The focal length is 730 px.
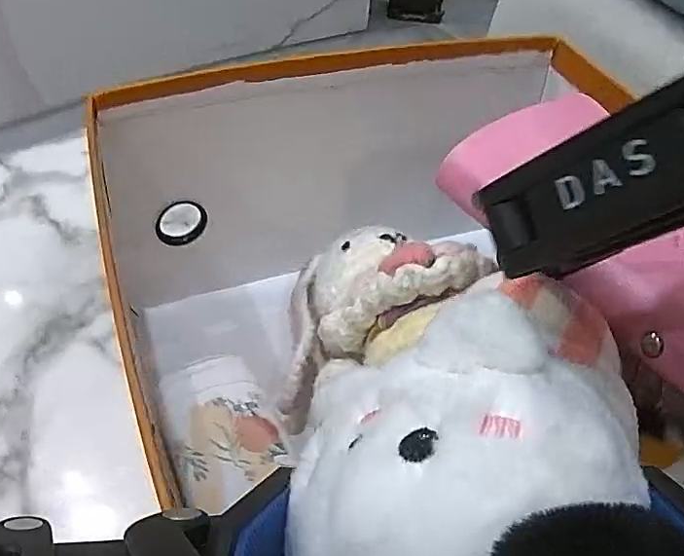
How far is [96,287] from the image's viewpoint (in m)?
0.344

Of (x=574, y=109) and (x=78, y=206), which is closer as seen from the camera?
(x=574, y=109)

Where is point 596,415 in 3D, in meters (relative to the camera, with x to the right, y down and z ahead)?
(0.043, 0.023, 0.117)

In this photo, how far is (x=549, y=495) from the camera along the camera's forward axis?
10.5cm

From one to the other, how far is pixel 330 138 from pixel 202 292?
0.093 metres

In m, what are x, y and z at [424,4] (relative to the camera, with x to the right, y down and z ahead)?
(0.170, -0.620, 1.560)

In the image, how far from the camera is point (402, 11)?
5.179 feet

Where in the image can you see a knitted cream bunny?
(364,288)

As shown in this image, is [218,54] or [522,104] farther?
[218,54]

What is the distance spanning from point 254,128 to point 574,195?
0.192 meters

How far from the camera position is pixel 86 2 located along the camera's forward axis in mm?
1164

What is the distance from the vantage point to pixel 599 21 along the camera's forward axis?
26.75 inches

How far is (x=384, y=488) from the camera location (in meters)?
0.111

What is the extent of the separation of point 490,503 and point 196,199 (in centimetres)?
22.8

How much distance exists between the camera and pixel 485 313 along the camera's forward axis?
0.126 meters

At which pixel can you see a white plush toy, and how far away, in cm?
(471, 474), 10.8 cm

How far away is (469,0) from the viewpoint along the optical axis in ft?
5.565

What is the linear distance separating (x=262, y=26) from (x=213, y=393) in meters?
1.247

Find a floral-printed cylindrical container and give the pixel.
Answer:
[228,426]

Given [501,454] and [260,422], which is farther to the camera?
[260,422]
